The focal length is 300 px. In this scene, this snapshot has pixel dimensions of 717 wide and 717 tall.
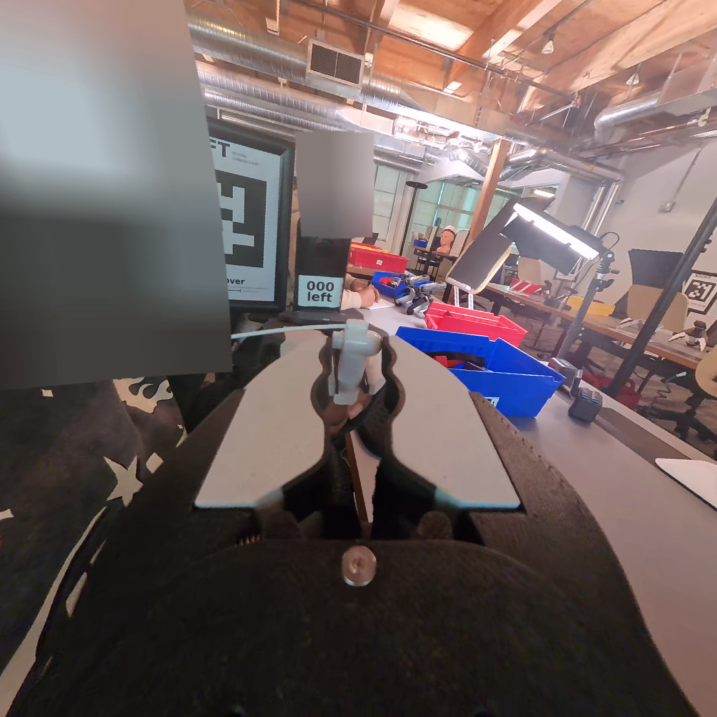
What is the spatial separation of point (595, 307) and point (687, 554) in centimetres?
270.8

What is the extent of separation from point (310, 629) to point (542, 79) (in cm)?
623.5

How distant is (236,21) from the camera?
12.325 ft

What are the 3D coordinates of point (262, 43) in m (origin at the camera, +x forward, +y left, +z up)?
(3.510, 1.118, 3.676)

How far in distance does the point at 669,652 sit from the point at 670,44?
4.780 meters

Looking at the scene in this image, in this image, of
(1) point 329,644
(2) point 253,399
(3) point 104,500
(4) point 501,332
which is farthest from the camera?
(4) point 501,332

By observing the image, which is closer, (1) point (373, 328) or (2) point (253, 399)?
(2) point (253, 399)

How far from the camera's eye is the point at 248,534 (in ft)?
0.203

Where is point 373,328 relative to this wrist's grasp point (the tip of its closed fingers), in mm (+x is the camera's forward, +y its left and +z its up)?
(122, -14, 19)

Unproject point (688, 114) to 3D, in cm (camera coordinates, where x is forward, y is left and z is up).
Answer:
(323.0, -354.7, 262.1)

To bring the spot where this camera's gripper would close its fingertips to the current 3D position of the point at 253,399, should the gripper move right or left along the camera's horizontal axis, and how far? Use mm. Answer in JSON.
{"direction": "left", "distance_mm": 32}

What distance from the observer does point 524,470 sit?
71mm

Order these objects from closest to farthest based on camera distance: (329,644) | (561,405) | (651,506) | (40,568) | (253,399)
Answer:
(329,644) < (253,399) < (40,568) < (651,506) < (561,405)

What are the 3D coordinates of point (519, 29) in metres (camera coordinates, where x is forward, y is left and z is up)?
(2.983, -1.594, 3.261)

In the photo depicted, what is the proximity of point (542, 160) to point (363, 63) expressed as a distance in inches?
115.70

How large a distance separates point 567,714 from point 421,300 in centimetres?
131.7

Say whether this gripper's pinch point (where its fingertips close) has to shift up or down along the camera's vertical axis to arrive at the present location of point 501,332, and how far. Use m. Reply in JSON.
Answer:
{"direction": "up", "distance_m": 0.076}

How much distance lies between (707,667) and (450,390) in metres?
0.424

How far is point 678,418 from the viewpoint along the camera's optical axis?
226.2 centimetres

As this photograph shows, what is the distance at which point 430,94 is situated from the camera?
157.78 inches

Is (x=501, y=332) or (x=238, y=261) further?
(x=501, y=332)

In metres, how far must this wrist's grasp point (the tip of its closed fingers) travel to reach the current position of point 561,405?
0.759

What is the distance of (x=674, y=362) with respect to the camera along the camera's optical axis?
5.328 ft

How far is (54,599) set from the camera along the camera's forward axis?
0.189 metres

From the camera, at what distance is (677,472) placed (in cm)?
53.8

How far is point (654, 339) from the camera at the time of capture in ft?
6.177

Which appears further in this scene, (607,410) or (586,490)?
(607,410)
